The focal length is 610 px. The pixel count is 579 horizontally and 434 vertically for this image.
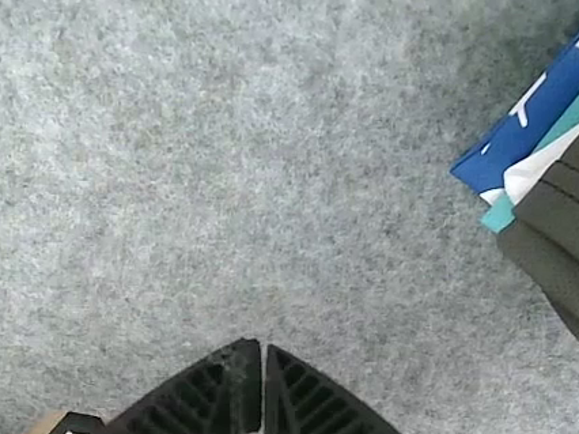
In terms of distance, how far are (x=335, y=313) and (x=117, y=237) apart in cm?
8.4

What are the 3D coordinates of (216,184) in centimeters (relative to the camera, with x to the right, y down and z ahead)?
(-2.5, -1.1, 21.1)

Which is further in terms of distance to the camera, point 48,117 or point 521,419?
point 521,419

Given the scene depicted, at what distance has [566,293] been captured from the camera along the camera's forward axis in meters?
0.159

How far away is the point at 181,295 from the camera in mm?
226

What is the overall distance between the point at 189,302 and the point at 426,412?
0.105 m

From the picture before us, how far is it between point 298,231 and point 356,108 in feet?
0.155

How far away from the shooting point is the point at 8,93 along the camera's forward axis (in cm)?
20.3

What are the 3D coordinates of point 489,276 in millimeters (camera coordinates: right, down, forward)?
(72, 22, 219)

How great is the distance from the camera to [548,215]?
158 millimetres

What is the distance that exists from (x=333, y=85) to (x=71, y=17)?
8.3cm

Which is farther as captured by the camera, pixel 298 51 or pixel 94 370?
pixel 94 370

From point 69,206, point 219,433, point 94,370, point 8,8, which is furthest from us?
point 94,370

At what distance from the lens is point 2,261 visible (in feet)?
0.737

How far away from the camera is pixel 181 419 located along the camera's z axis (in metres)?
0.108

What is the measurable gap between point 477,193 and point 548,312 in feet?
0.184

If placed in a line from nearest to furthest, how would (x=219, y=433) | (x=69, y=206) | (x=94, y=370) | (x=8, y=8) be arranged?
(x=219, y=433) → (x=8, y=8) → (x=69, y=206) → (x=94, y=370)

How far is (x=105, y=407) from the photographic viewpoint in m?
0.246

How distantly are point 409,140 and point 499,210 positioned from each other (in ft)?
0.121

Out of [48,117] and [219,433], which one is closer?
[219,433]

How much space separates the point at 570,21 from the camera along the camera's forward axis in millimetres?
187

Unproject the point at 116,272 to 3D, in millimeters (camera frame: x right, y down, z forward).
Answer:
(-63, 20, 224)

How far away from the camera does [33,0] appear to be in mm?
192
